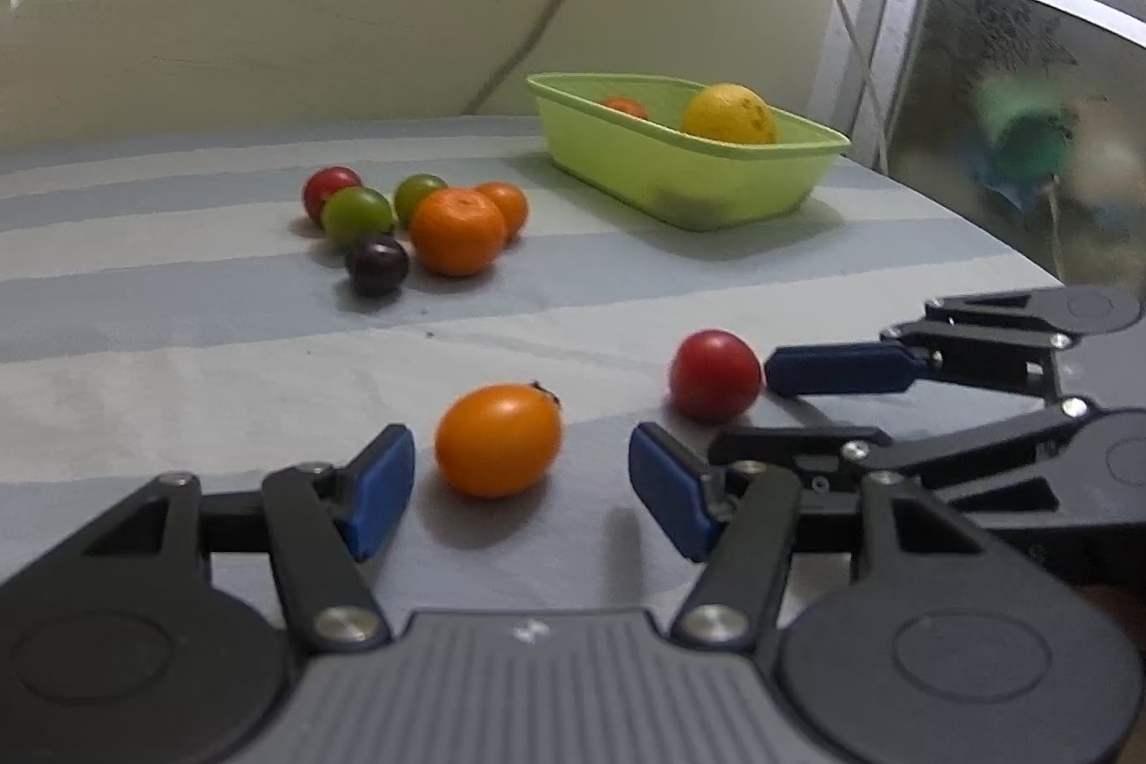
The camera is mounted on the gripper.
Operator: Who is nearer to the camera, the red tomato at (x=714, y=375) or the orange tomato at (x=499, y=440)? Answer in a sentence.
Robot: Of the orange tomato at (x=499, y=440) and the red tomato at (x=714, y=375), the one nearer the lens is the orange tomato.
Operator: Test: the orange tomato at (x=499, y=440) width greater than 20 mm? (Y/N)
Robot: Y
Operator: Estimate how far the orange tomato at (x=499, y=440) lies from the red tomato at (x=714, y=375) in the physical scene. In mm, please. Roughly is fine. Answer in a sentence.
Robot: A straight line from the red tomato at (x=714, y=375) to the orange tomato at (x=499, y=440) would be 75 mm long.
